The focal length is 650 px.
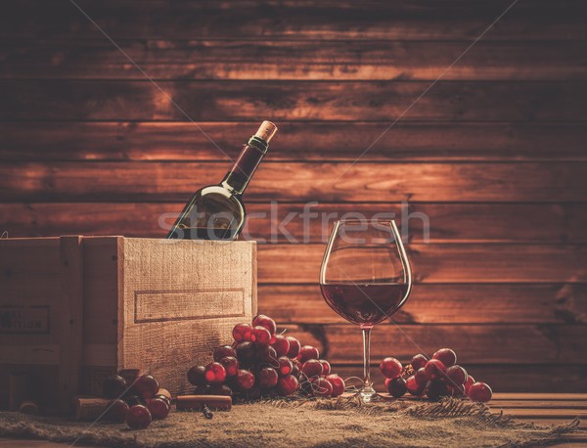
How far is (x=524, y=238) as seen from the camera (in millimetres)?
2059

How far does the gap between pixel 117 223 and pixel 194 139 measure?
0.35 meters

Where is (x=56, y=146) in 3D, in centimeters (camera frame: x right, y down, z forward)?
(-75, -25, 206)

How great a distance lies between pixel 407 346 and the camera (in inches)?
80.7

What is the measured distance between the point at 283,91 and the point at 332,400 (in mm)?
1309

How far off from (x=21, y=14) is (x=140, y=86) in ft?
1.45

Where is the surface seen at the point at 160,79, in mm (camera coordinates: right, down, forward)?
(-419, -456, 2062)

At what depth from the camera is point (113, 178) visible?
2.05 m

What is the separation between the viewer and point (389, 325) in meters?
2.05

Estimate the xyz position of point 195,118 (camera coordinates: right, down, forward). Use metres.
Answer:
(-0.31, -0.33, 2.05)

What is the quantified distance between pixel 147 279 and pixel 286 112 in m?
1.13

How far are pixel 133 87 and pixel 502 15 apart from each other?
47.2 inches

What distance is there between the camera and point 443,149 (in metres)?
2.06

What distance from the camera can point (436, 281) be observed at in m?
2.05

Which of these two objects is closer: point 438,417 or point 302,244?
point 438,417

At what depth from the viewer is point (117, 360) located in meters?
0.97

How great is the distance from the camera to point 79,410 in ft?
2.79

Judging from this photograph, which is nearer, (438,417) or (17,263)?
(438,417)

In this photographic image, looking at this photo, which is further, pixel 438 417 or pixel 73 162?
pixel 73 162

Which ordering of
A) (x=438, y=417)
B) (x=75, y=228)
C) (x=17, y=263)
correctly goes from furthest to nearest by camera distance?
(x=75, y=228), (x=17, y=263), (x=438, y=417)

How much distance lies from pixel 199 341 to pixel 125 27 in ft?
4.29

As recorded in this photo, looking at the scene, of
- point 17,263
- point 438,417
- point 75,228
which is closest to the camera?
point 438,417

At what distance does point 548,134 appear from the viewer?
2082 mm
